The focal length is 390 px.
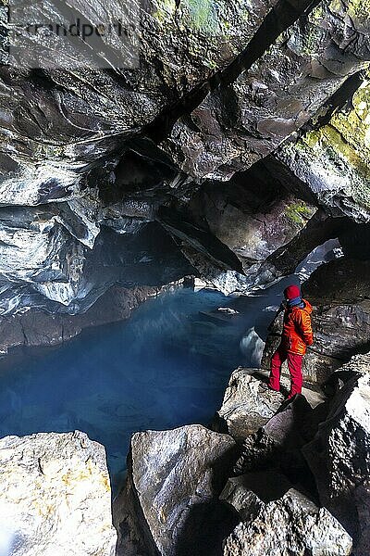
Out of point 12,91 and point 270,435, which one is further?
point 270,435

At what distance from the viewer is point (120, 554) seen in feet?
16.9

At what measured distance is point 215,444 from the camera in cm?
600

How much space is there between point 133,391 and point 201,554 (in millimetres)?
9433

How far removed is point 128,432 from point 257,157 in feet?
29.9

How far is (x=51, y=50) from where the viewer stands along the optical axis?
3545 mm

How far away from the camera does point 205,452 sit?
5906 millimetres

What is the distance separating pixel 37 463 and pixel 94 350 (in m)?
13.5

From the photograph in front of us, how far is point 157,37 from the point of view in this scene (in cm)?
364

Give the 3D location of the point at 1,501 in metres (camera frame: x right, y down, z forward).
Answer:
(-1.65, 2.01, 3.46)

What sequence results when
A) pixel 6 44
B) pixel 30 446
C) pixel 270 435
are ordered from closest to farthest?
1. pixel 6 44
2. pixel 30 446
3. pixel 270 435

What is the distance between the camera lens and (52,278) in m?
11.9

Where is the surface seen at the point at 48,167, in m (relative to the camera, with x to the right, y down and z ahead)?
(-1.98, -1.60, 5.60)

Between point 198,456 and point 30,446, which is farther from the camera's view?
point 198,456

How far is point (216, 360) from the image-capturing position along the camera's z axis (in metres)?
16.0

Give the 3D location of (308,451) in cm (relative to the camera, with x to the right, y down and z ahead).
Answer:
(141, 198, 440)

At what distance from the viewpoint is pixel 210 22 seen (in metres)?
3.64

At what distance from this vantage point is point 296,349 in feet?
22.1

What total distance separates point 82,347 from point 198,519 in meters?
12.7

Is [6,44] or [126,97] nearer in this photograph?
[6,44]

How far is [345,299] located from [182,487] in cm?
595

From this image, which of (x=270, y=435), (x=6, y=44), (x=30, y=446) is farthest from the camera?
(x=270, y=435)

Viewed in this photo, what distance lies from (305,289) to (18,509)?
856cm
